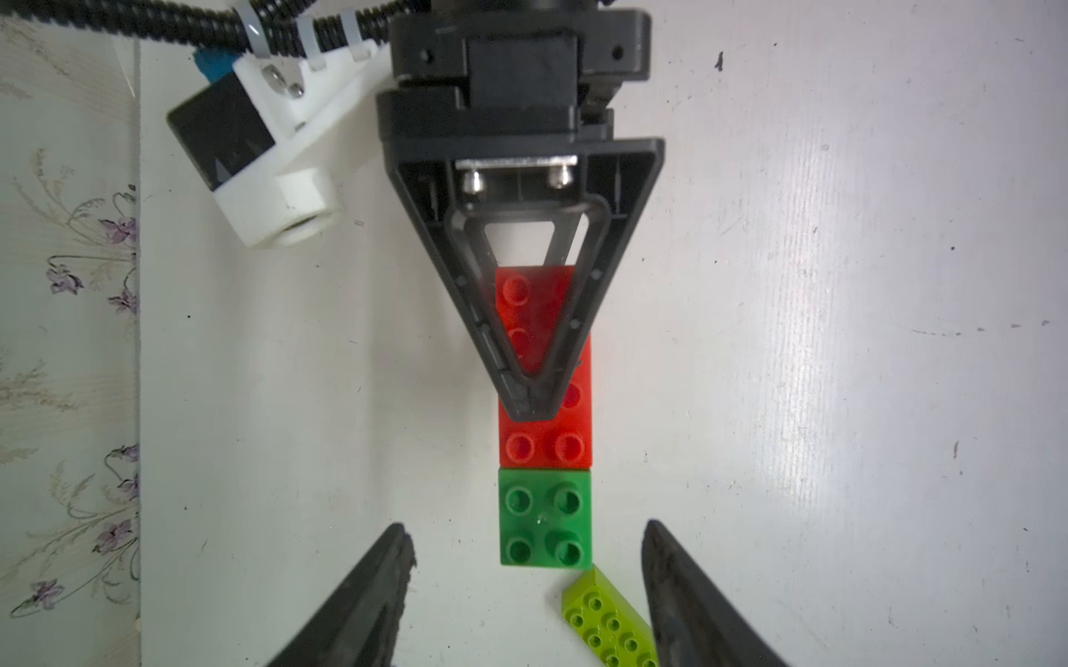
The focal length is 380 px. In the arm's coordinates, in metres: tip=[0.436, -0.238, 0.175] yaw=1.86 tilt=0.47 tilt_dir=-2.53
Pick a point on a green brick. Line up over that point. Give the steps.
Green brick: pixel (547, 526)
Where the gripper would land: (542, 489)
Offset right in the image: about 0.002 m
Offset up in the image: about -0.012 m
Image right, in the arm's axes = (cos(yaw), sin(yaw)) = (cos(1.86), sin(1.86)) = (-0.285, 0.958)
Image up, in the arm's axes = (-sin(yaw), cos(yaw)) = (-0.958, -0.285)
Move = offset right * image right + offset up * image up = 0.002 * (-0.285, 0.958) + (-0.012) * (-0.958, -0.285) = (0.011, 0.005) m
Target = tip + move = (0.436, -0.238) + (0.011, 0.005) = (0.447, -0.233) m
Length of the move = sqrt(0.011^2 + 0.005^2) = 0.012 m
Lined up to begin with (within 0.02 m)? 0.012 < 0.02, so yes
